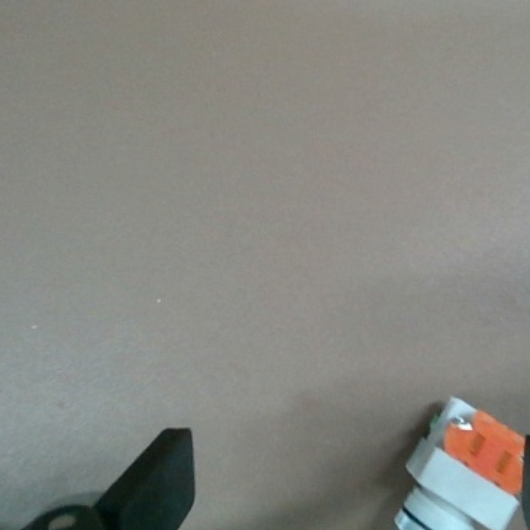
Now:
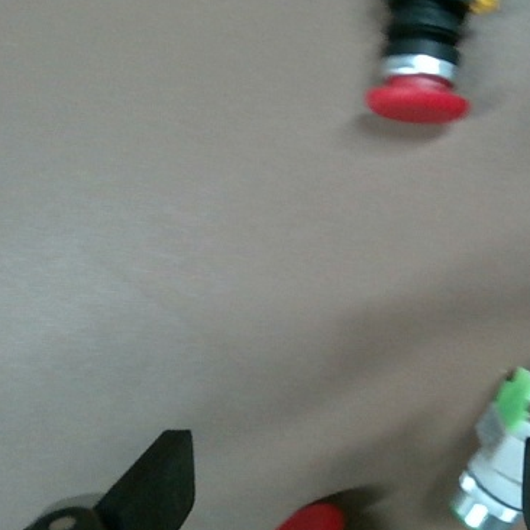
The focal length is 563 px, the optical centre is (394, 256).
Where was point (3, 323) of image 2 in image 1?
out of view
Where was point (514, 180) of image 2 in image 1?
out of view
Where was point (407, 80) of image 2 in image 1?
out of view
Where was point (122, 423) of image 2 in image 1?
out of view
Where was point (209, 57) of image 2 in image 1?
out of view
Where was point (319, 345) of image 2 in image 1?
out of view
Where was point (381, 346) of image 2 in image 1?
out of view
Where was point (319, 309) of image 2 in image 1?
out of view
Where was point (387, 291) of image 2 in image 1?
out of view
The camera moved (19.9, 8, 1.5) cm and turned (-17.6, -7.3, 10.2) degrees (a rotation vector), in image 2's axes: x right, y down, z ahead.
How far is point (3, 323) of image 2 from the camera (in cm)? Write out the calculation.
In image 1: out of view, so can't triangulate
Depth by eye ≈ 23.7 cm
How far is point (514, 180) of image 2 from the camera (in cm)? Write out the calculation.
In image 1: out of view, so can't triangulate
Depth by eye ≈ 23.1 cm
